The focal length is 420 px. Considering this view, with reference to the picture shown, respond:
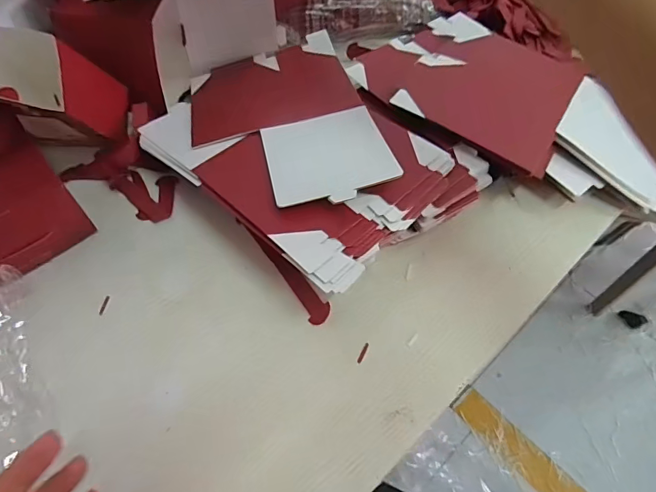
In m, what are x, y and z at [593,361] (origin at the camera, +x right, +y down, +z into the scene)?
(0.669, 0.290, 1.045)

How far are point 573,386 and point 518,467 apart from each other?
252 mm

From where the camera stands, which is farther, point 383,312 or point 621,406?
point 621,406

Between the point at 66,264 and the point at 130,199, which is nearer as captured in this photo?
the point at 66,264

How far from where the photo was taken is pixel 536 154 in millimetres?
386

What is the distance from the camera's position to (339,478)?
27.0 cm

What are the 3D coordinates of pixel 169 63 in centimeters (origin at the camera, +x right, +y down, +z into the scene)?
(-18.1, -20.8, 47.4)

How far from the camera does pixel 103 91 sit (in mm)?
407

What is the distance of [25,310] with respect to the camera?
0.308 meters

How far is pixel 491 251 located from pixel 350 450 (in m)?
0.209

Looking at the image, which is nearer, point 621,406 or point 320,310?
point 320,310

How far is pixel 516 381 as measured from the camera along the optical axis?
1.018m

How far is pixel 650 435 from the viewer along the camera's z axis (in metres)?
0.949

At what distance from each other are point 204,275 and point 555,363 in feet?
3.233

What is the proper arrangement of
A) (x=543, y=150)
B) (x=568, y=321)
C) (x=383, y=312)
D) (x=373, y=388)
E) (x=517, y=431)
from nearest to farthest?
(x=373, y=388), (x=383, y=312), (x=543, y=150), (x=517, y=431), (x=568, y=321)

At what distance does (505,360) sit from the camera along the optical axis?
1.037 m

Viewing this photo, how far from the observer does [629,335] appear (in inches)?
42.37

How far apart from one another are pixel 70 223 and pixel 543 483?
3.338 ft

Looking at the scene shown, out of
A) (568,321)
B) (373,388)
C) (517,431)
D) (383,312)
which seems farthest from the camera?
(568,321)

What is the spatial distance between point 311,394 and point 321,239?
4.47 inches

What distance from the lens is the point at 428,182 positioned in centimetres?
34.5

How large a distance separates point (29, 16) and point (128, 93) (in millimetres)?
138

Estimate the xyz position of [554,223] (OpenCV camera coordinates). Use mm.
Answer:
(212, -21, 390)
